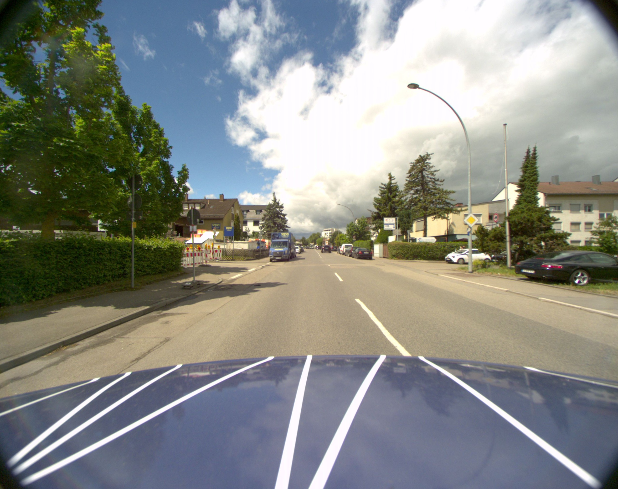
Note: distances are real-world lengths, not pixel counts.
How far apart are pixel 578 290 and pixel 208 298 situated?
1259 cm

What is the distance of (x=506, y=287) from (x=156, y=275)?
14.4 meters

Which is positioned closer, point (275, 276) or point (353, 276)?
point (353, 276)

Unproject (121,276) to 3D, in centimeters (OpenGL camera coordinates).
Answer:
(-683, -107, -785)

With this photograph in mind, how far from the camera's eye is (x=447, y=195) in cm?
2396

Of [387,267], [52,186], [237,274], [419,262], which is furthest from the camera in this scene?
[419,262]

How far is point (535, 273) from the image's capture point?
834 cm

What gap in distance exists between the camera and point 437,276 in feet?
37.8

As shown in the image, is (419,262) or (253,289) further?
(419,262)

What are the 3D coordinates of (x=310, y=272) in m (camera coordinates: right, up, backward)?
(-0.01, -1.53, -13.24)

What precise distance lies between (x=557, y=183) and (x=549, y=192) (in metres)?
6.90

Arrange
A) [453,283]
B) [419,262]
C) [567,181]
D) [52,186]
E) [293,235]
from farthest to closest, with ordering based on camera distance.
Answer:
[567,181]
[293,235]
[419,262]
[453,283]
[52,186]

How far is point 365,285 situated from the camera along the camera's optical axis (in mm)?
8848

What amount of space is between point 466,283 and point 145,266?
44.3 ft

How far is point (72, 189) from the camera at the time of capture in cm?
679

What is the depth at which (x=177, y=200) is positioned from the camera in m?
12.4

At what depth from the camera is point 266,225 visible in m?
45.1

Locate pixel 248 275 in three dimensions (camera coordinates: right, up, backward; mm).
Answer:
(-3627, -1664, -12722)

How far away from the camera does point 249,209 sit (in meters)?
55.9

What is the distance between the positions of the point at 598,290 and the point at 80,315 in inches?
595

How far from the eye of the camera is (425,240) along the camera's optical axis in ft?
76.3

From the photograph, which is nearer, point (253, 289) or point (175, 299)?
point (175, 299)

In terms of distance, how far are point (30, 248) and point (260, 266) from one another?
1319cm
